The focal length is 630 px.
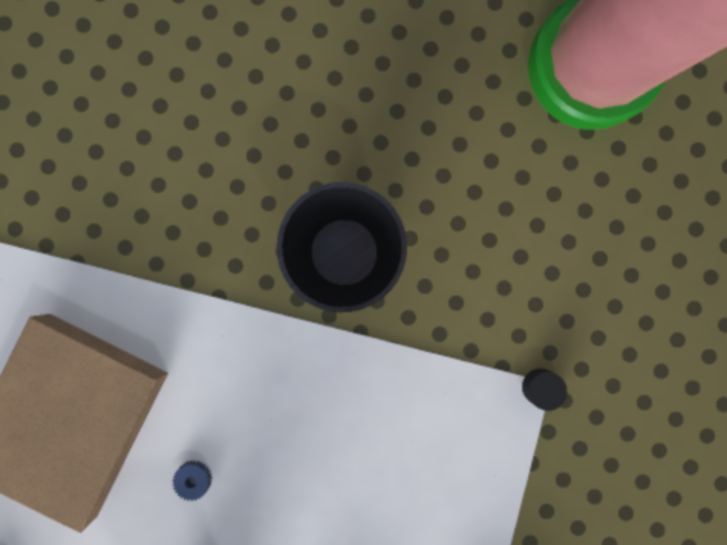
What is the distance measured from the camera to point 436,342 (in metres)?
0.443

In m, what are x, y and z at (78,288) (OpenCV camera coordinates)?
(-0.199, 0.011, 0.437)

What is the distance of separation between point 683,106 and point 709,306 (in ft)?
0.463

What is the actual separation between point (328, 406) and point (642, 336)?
22.5 cm

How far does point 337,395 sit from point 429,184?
0.161 meters

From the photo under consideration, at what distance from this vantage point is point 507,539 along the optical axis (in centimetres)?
44.1

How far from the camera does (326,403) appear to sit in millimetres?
439

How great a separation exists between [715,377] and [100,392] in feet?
1.374

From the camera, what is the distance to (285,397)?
17.29 inches

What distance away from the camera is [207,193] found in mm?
441

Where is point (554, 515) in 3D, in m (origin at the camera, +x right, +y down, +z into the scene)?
(0.133, 0.169, 0.444)

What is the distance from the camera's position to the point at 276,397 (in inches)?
17.28

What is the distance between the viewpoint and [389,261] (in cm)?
38.5

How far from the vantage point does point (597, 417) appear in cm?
44.5
